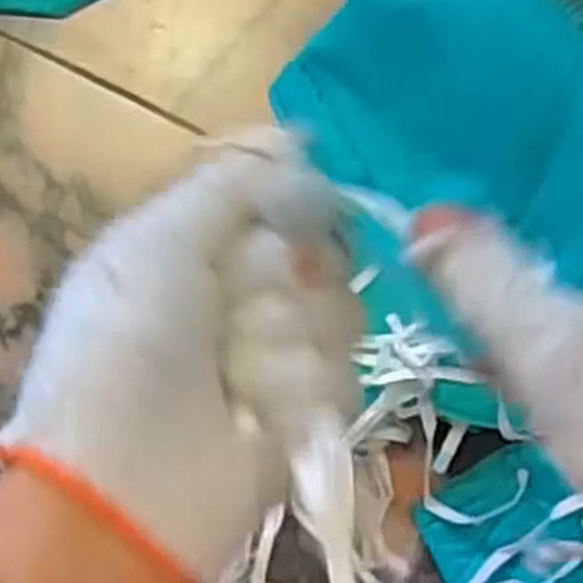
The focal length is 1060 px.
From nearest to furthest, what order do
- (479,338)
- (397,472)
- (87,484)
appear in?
1. (87,484)
2. (479,338)
3. (397,472)

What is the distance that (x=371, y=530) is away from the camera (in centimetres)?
62.5

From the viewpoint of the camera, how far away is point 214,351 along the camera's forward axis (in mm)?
288

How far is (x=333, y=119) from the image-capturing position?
12.88 inches

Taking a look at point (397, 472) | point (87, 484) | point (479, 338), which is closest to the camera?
point (87, 484)

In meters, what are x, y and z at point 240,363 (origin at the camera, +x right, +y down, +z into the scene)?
(-0.014, 0.019, 0.288)

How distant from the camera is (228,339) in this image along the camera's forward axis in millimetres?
289

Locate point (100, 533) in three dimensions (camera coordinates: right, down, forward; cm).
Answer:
(-4.6, 5.9, 26.1)

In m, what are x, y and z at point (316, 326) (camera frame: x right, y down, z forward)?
(0.007, 0.010, 0.301)

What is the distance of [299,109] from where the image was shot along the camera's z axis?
1.092ft

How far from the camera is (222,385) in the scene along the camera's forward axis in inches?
11.32

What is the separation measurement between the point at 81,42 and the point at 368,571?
36.9 cm

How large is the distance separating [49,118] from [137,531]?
45.1cm

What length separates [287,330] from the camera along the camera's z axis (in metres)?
0.295

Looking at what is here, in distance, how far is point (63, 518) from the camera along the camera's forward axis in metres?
0.258

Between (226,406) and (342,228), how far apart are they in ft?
0.213

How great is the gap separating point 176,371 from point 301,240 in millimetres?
56

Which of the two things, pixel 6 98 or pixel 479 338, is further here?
pixel 6 98

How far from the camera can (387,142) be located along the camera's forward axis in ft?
1.050

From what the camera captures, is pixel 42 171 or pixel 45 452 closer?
pixel 45 452

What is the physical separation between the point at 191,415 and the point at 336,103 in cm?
11.1

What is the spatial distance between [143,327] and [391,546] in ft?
1.295

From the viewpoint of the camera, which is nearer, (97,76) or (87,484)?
(87,484)
